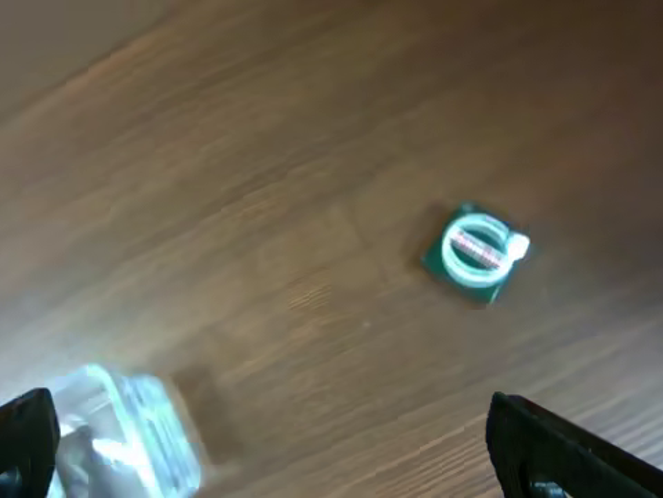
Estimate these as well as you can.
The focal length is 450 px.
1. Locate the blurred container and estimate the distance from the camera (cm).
(123, 436), 33 centimetres
